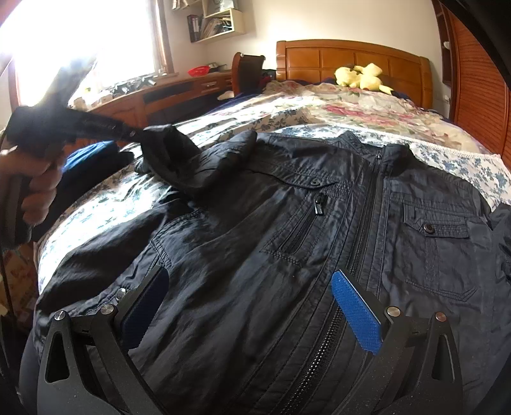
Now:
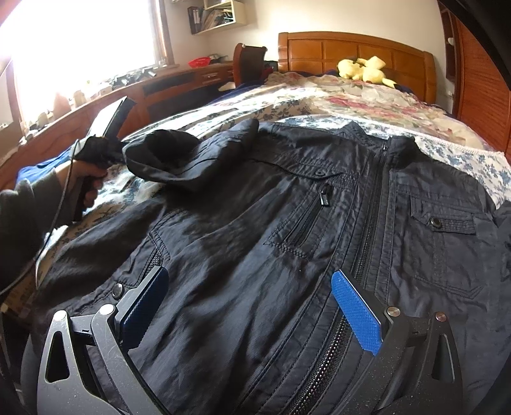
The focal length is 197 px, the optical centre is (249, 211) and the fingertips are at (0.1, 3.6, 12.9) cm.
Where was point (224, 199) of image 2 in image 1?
[223, 209]
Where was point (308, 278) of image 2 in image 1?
[300, 283]
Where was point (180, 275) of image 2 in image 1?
[181, 280]
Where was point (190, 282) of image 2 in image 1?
[190, 286]
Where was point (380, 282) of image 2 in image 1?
[371, 287]
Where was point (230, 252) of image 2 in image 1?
[227, 258]
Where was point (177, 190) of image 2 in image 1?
[177, 201]
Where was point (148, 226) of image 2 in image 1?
[150, 234]
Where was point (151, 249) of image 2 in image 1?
[153, 256]
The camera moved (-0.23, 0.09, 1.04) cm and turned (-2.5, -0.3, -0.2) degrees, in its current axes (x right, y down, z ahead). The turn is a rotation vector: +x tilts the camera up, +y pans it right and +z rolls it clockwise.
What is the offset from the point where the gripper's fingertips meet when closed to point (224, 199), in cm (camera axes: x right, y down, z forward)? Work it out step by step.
In image 1: (223, 209)
Lens distortion: small
With the camera's turn undone = (223, 209) rotated by (2.5, 0.3, 0.2) degrees = (224, 200)
Parallax in y = 200 - 199 = 1 px, too small to triangulate
Estimated depth ≈ 21.5 cm
Right of the camera = (x - centre x) × depth / focal length = (224 - 249) × 21.5 / 197 = -2.7 cm
Down from the camera = (y - centre y) × depth / focal length = (199 - 211) × 21.5 / 197 = -1.3 cm
From the fingertips = (right, down, depth) - fingertips = (-2.7, -1.3, 21.5) - (0.1, 3.6, 12.9) = (-2.8, -4.9, 8.6) cm
Between the fingers? no
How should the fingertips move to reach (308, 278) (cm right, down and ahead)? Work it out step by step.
In image 1: (300, 283)
Lens distortion: small
With the camera's turn undone = (300, 283) rotated by (2.5, 0.3, 0.2) degrees = (300, 274)
Parallax in x = 300 - 308 = -8 px, too small to triangulate
Estimated depth ≈ 13.1 cm
Right of the camera ≈ 4.2 cm
Down from the camera ≈ 4.8 cm
From the fingertips = (right, down, depth) - fingertips = (4.2, 4.8, 13.1) - (0.1, 3.6, 12.9) = (4.1, 1.2, 0.2) cm
Between the fingers? maybe
